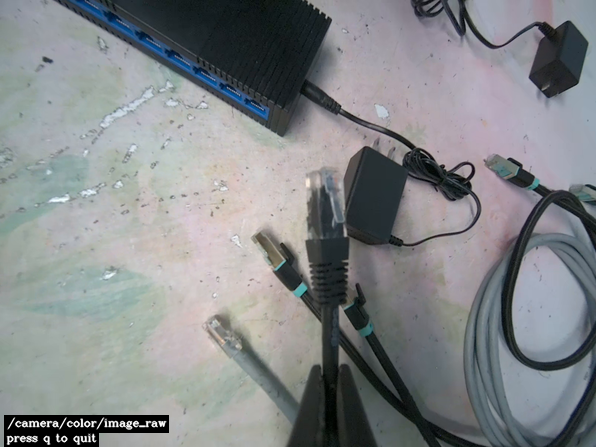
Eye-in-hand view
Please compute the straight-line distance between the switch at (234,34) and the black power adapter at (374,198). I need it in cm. Close to 11.3 centimetres.
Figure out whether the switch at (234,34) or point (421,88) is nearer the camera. The switch at (234,34).
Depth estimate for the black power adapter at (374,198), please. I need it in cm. The camera is 15.0 centimetres from the black power adapter at (374,198).
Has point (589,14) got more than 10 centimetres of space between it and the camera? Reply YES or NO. YES.
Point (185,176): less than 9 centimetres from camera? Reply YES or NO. NO.
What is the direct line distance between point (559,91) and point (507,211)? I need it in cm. Best guess: 13.4 centimetres.
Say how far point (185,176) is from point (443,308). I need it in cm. Somewhere around 20.0 centimetres.
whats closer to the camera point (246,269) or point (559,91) Closer: point (246,269)
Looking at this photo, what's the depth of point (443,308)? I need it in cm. The depth is 18.3 centimetres.
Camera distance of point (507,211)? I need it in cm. The depth is 20.9 centimetres.
